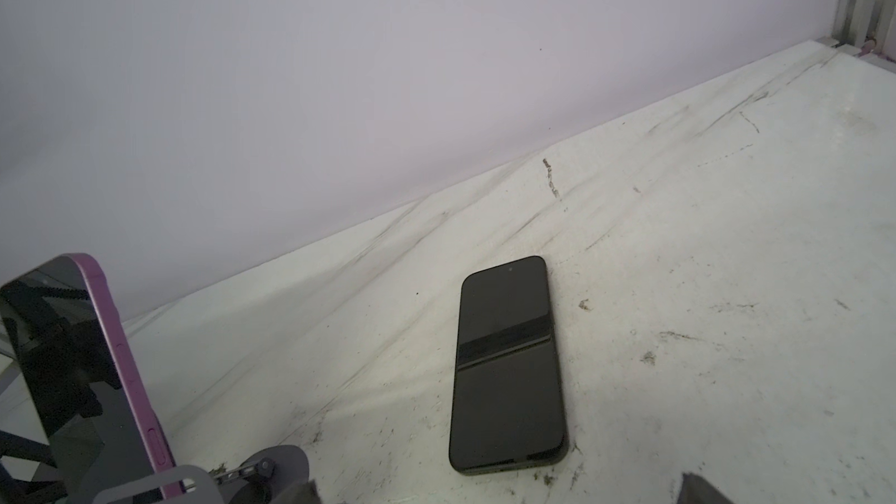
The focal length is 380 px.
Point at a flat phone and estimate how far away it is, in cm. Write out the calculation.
Position in the image: (507, 364)
Edges: (454, 370), (559, 359)
Span in the image = √((559 - 454)² + (370 - 359)²) = 106 px
Physical span ≈ 7.2 cm
Depth = focal length × physical span / span in the image = 380 × 7.2 / 106 = 25.8 cm
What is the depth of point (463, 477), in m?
0.217
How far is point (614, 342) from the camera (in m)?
0.237
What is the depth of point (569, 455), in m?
0.203
